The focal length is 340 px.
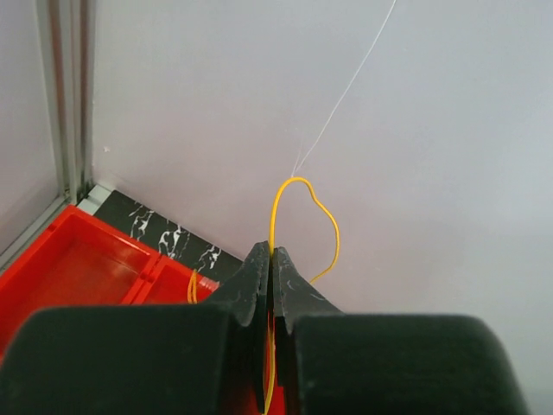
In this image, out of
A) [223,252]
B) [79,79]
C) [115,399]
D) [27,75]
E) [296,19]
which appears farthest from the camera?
[223,252]

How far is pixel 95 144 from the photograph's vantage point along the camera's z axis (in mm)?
431

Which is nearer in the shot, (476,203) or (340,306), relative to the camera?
(476,203)

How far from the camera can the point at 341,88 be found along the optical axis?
0.857 ft

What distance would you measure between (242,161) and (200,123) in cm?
5.8

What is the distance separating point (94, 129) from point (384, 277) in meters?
0.415

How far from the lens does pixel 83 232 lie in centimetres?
41.6

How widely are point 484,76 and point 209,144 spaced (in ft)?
0.832

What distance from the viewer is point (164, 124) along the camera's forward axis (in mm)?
361

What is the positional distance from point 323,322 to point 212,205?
42.7 cm

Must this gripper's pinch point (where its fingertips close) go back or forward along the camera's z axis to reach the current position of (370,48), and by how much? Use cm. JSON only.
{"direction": "forward", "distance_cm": 8.3}

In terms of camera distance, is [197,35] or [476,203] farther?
[476,203]

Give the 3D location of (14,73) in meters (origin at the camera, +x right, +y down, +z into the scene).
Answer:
(-0.219, -0.114, 0.277)

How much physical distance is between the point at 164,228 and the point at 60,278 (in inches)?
5.84

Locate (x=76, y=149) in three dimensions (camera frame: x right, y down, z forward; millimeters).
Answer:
(-249, -76, 413)

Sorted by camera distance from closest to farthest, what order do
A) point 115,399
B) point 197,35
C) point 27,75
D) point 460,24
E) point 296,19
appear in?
point 115,399 < point 460,24 < point 296,19 < point 197,35 < point 27,75

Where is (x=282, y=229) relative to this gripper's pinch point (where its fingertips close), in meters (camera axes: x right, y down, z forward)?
(0.009, 0.005, 0.290)

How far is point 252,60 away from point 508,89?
7.27 inches

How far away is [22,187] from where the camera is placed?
1.260ft

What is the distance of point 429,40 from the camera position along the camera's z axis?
21.6 centimetres

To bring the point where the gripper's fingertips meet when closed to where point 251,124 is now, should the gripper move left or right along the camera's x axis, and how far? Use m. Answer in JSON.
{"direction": "left", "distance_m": 0.023}

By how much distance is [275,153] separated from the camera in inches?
13.34

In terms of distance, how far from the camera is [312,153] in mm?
322

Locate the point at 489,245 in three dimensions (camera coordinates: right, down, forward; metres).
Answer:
(0.216, 0.036, 0.340)

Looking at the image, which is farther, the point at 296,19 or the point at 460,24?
the point at 296,19

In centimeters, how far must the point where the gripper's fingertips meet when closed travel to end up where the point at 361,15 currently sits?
17.2

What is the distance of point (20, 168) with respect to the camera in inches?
14.19
